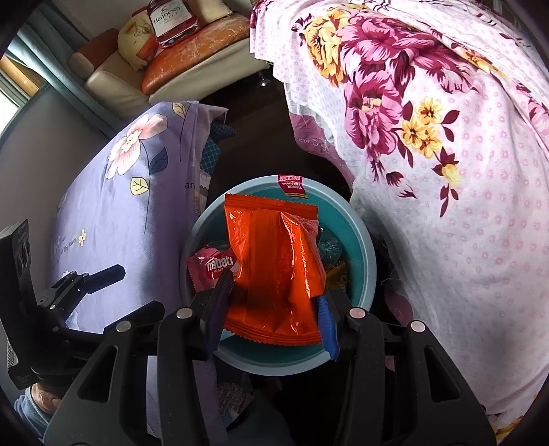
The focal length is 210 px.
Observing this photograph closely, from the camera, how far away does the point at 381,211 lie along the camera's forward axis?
24.3 cm

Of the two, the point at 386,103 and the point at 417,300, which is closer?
the point at 386,103

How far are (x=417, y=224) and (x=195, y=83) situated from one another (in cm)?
108.9

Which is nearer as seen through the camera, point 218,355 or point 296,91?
point 218,355

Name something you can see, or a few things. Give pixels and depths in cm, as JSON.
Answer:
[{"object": "orange snack packet", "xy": [274, 271], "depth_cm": 11.2}, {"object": "wafer wrapper", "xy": [212, 271], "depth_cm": 24.7}]

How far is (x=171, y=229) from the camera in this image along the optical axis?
255 millimetres

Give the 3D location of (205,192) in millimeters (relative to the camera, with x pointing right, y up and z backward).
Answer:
(-131, 58, -404)

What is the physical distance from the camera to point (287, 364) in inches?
7.22

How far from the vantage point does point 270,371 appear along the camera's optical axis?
7.12 inches

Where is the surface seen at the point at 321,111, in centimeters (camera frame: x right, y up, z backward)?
(9.0, 19.7, -33.3)

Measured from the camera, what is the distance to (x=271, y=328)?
107mm

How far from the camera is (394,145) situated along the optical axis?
0.538 feet

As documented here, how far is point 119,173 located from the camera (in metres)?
0.289

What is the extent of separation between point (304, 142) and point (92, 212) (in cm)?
53.2

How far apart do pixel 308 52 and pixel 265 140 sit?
0.701 metres

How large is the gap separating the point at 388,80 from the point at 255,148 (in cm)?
83.9

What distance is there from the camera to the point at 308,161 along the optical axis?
0.818 meters

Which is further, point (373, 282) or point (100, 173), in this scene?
point (100, 173)
